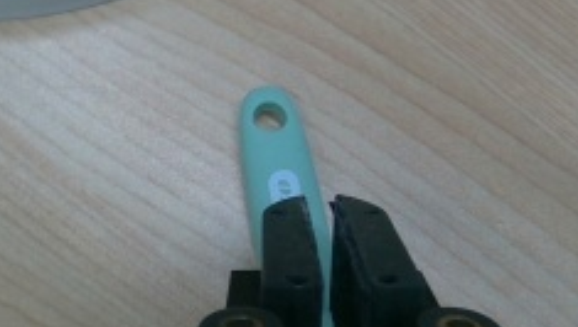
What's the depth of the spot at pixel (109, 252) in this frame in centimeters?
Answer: 12 centimeters.
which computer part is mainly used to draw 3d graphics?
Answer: the graphics card (gpu)
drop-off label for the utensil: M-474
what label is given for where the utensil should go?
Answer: M-474
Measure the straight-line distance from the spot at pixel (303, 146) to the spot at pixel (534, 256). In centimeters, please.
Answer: 6 centimeters.
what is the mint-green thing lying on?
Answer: it's lying on a surface with a light wood grain.
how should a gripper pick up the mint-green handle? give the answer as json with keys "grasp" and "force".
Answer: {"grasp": "close the jaws on both long sides of the handle", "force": "gentle but firm"}
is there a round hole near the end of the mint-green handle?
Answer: yes, there's a round hole near its end.
